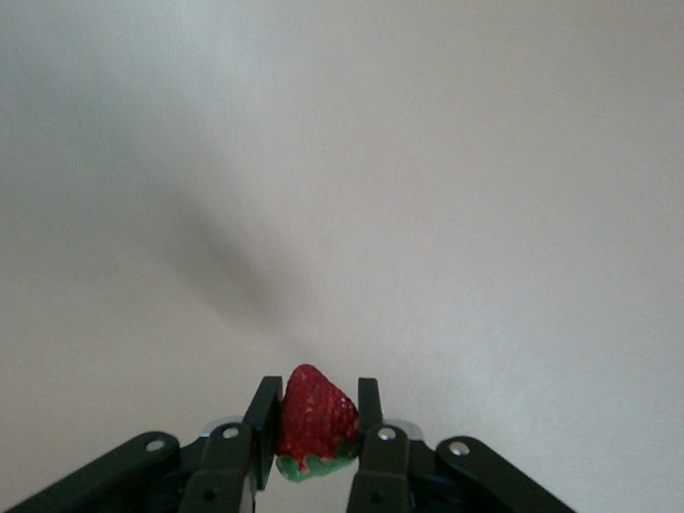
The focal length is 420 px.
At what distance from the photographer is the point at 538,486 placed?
0.312 ft

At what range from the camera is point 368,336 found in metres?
0.26

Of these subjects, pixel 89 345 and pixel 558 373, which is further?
pixel 558 373

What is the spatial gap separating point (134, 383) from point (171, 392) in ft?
0.07

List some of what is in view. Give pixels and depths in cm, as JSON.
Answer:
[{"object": "red strawberry", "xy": [314, 419], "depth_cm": 13.0}]

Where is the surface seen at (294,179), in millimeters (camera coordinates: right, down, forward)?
(-28, -45, 245)

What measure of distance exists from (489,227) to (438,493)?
0.601 ft

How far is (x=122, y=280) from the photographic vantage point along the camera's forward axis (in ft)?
0.79

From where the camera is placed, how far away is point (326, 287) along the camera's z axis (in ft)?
0.82

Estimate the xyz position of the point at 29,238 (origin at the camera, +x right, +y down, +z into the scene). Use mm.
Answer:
(-176, -10, 234)

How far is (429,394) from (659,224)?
185 mm

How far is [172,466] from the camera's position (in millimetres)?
107

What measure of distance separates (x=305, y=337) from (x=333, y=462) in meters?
0.13

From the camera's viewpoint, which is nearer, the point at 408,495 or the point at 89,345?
the point at 408,495

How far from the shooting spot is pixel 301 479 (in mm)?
132

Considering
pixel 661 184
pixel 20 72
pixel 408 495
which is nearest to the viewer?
pixel 408 495

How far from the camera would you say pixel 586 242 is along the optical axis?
0.862ft

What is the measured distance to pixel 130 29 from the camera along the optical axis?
232 millimetres
